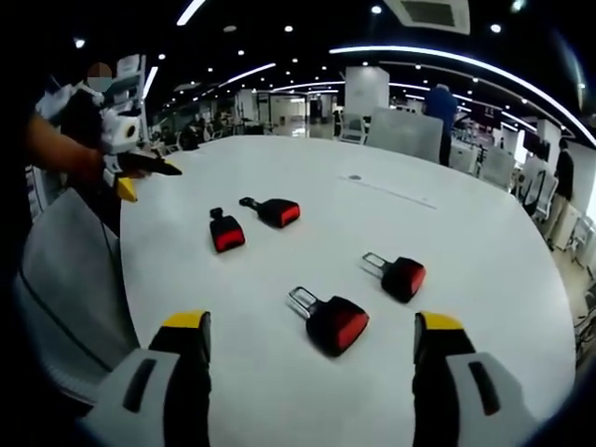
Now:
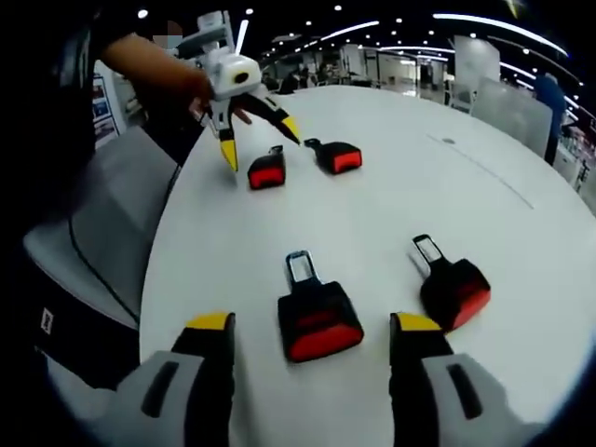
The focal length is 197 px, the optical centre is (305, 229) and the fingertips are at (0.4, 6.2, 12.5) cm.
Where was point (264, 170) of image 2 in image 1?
[226, 234]
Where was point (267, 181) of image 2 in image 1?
[230, 243]
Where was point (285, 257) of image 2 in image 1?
[288, 295]
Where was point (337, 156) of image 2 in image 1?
[283, 213]
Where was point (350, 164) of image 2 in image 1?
[292, 216]
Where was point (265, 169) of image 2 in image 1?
[226, 233]
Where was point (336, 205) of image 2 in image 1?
[295, 250]
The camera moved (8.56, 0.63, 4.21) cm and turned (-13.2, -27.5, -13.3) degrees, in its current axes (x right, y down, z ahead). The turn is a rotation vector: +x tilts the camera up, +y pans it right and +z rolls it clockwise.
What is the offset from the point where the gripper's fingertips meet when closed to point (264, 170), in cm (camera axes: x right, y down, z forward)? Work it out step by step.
Match in image 1: (226, 234)
Lens distortion: small
Without the rotation = (226, 234) rotated by (13.2, 27.5, 13.3) degrees = (330, 182)
Shift in x = 330 - 264 = 66 px
Pixels from centre = 330 - 305 = 25 px
Depth = (focal length * move right - pixels from centre * move ahead) / shift = (197 * 8.56 - 25 * 4.21) / 66 = (1686.32 - 105.25) / 66 = 1581.07 / 66 = 24.0 cm
Right of the camera ~ -5.1 cm
Down from the camera ~ -7.4 cm
Offset = (right, down, depth) - fingertips = (-5.1, -7.4, 24.0) - (0.4, 6.2, 12.5) = (-5.5, -13.6, 11.5) cm
If I closed now, would that point be between the fingertips? no
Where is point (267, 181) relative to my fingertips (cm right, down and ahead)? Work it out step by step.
Match in image 1: (230, 243)
Lens distortion: small
Without the rotation = (230, 243) rotated by (13.2, 27.5, 13.3) degrees = (331, 191)
Shift in x = 331 - 267 = 64 px
Pixels from centre = 331 - 305 = 26 px
Depth = (focal length * move right - pixels from centre * move ahead) / shift = (197 * 8.56 - 26 * 4.21) / 64 = (1686.32 - 109.46) / 64 = 1576.86 / 64 = 24.6 cm
Right of the camera ~ -4.8 cm
Down from the camera ~ -6.2 cm
Offset = (right, down, depth) - fingertips = (-4.8, -6.2, 24.6) - (0.4, 6.2, 12.5) = (-5.2, -12.4, 12.1) cm
If I closed now, would that point be between the fingertips? no
